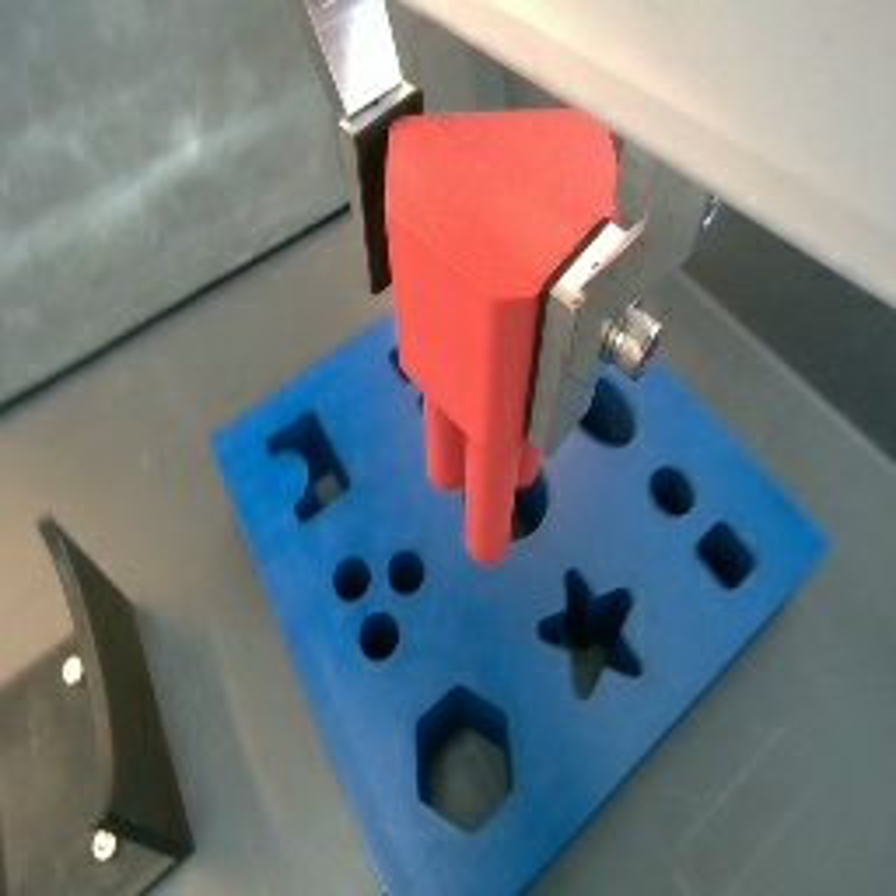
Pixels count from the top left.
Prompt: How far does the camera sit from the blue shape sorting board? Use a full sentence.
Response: The range from the camera to the blue shape sorting board is 25.9 cm.

